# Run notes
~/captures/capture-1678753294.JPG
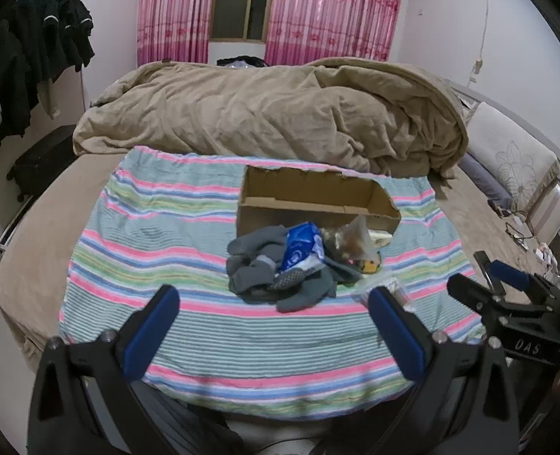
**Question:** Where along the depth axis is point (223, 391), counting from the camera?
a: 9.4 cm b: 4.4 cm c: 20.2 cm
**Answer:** c

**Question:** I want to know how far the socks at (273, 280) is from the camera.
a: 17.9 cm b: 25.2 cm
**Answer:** b

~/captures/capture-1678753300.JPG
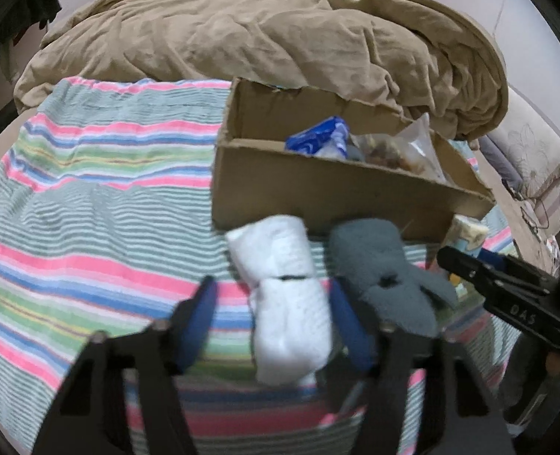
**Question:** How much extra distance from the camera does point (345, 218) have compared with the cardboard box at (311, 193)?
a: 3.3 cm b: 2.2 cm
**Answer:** b

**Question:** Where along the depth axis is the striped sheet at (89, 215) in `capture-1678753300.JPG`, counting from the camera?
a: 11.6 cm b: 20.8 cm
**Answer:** a

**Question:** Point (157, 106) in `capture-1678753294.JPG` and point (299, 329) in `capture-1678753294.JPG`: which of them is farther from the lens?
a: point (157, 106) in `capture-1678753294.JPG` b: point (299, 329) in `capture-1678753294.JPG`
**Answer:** a

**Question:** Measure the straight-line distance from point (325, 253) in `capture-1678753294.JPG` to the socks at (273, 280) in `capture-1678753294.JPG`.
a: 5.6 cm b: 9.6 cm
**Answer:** b

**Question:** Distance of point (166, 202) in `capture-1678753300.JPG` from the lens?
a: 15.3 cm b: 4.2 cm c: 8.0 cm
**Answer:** a

